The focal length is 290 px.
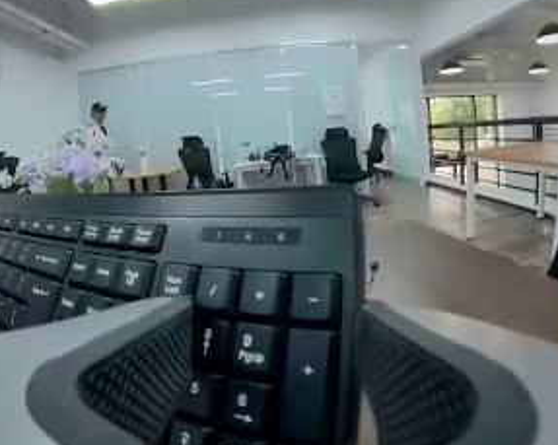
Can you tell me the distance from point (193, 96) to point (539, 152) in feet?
13.01

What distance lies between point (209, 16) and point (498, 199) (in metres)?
4.45

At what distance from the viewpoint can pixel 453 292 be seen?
446 mm

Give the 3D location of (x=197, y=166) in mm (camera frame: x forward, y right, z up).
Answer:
(3455, -1000, 668)

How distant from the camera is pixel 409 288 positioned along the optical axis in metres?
0.48

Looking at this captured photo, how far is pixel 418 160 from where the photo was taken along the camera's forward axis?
4.28 m

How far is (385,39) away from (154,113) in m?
3.63

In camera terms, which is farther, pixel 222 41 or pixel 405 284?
pixel 222 41

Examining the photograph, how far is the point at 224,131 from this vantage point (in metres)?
3.93

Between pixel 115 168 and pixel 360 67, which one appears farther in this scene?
pixel 360 67

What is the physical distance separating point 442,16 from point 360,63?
55.24 inches

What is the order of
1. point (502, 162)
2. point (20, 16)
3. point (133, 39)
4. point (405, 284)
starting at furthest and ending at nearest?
point (133, 39)
point (20, 16)
point (502, 162)
point (405, 284)

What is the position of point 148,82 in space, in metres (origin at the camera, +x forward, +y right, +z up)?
(3.675, -1.901, 1.961)

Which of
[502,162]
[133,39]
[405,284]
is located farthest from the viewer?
[133,39]

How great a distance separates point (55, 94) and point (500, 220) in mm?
5671

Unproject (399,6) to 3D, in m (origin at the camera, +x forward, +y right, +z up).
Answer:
(3.548, 1.919, 3.224)

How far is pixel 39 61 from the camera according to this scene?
9.683 feet

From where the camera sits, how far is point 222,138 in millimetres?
3961

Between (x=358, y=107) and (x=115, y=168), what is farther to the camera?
(x=358, y=107)

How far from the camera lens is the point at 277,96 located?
3.84 metres

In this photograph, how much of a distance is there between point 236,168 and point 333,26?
8.551ft

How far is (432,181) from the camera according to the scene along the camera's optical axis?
4.31 m

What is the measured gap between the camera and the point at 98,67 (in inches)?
139.75
